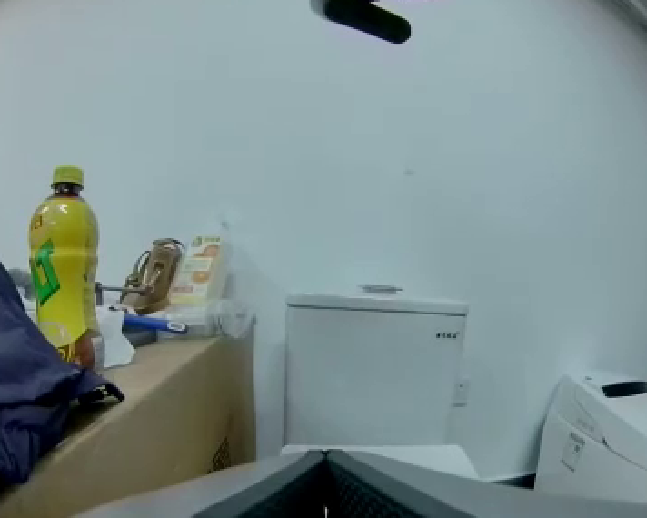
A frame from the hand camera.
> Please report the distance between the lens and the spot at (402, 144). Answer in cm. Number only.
74.5
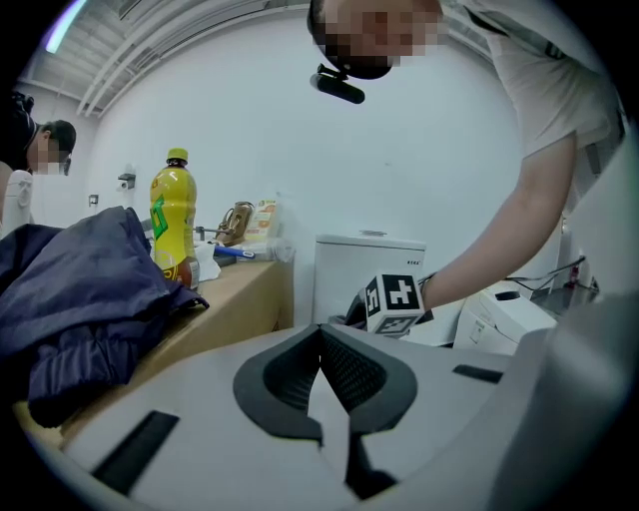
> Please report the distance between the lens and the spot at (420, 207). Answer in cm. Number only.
60.5
